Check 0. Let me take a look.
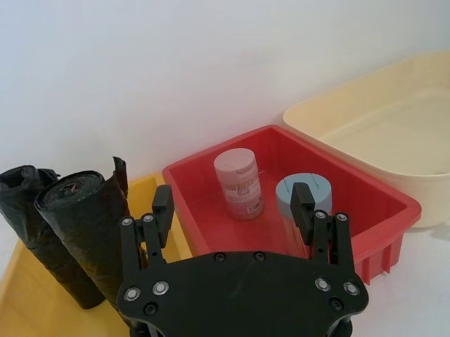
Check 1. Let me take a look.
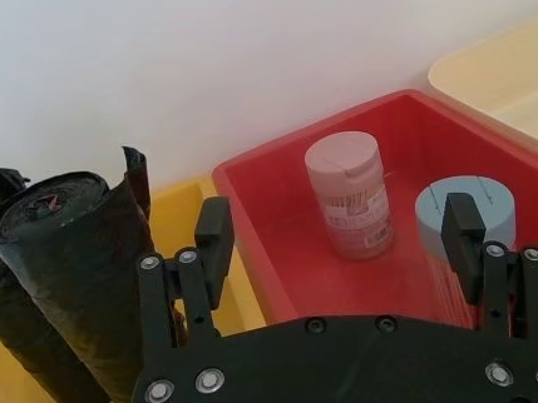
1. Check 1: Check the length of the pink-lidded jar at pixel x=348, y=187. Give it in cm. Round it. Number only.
10
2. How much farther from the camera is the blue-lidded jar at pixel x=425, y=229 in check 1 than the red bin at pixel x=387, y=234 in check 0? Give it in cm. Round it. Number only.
4
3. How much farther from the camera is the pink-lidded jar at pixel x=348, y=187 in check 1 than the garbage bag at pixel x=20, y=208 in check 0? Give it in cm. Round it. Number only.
10
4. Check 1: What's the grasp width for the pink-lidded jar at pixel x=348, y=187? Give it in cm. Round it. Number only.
5
